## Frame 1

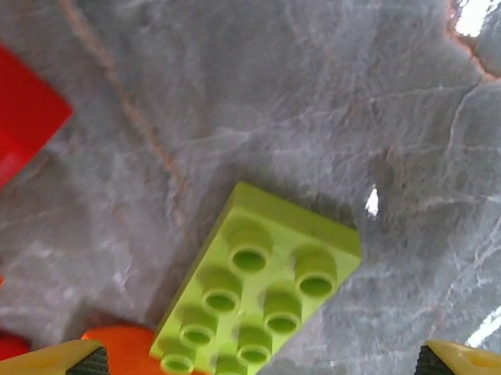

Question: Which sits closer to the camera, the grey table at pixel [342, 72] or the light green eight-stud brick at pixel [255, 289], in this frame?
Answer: the grey table

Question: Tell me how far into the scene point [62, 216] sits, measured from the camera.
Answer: 4.2 inches

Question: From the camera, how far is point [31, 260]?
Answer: 4.6 inches

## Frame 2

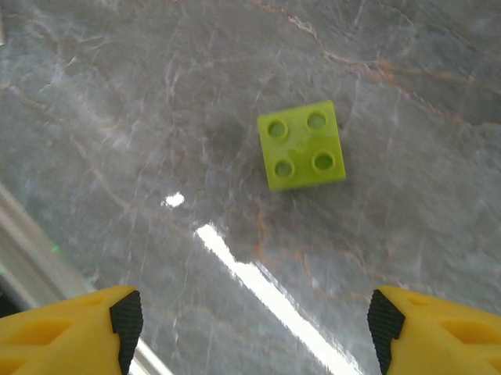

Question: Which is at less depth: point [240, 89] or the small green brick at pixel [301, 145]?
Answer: the small green brick at pixel [301, 145]

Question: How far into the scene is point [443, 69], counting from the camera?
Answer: 5.1 inches

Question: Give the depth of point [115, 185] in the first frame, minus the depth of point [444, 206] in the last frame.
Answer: -1.3 inches

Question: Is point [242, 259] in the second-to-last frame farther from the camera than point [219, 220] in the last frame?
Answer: no

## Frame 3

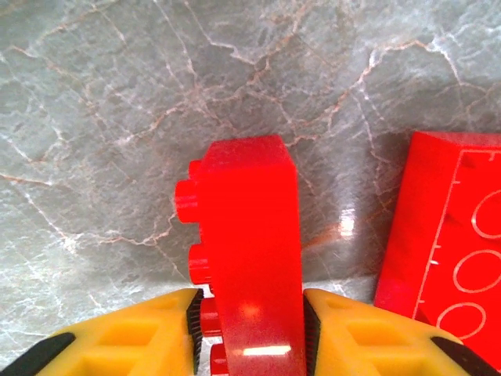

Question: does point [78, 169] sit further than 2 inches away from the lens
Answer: yes

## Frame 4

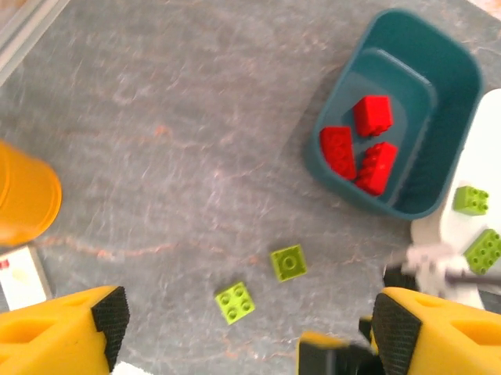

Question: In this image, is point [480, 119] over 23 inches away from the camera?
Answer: no

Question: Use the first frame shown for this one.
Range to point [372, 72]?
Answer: 3.0 inches

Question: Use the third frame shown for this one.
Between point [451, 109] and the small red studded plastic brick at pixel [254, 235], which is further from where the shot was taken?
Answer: point [451, 109]

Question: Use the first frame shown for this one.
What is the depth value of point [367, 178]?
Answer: 3.6 inches

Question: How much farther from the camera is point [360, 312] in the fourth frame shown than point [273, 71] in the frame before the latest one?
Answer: 11.0 inches

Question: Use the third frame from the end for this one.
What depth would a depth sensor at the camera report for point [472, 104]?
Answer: 5.0 inches

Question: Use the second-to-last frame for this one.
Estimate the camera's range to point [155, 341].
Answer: 2.4 inches

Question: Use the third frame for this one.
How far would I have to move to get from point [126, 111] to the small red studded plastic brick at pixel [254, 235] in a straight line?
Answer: 2.0 inches

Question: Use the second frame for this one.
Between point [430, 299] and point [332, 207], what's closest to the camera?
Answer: point [430, 299]

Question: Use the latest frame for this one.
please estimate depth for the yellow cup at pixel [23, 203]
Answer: 9.9 inches

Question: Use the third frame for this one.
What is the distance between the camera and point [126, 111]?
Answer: 3.2 inches

